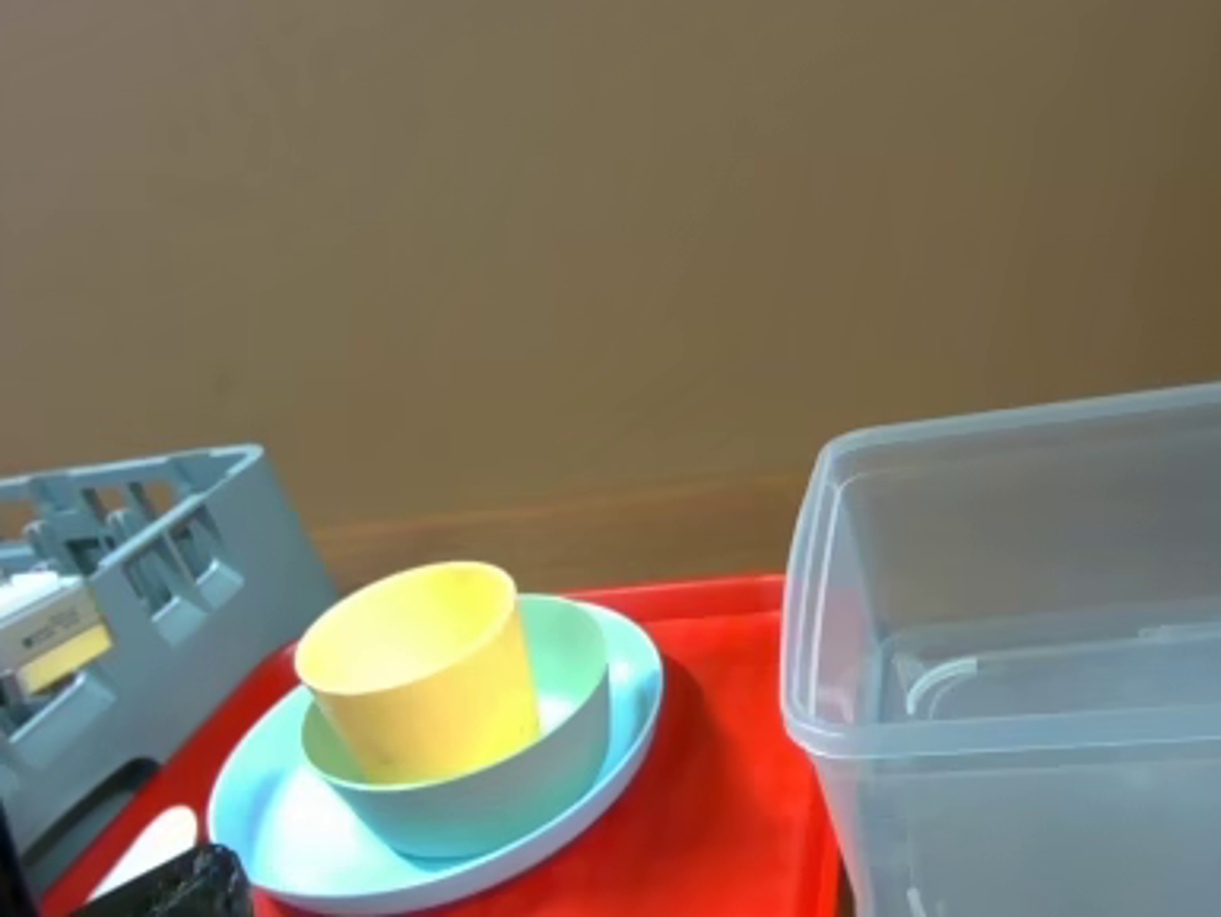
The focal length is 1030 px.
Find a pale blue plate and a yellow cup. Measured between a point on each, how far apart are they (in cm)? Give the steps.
Pale blue plate: at (321, 861), depth ≈ 37.6 cm
Yellow cup: at (413, 655), depth ≈ 35.0 cm
Difference in the image plane ≈ 9.0 cm
Depth difference = 37.6 - 35.0 = 2.6 cm
Straight-line distance = √(difference in the image plane² + depth difference²) = √(9.0² + 2.6²) = 9.4 cm
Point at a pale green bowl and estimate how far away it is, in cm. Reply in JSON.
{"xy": [477, 810], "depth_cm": 34.7}
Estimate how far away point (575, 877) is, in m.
0.355
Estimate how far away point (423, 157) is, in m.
0.583
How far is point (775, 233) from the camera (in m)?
0.578
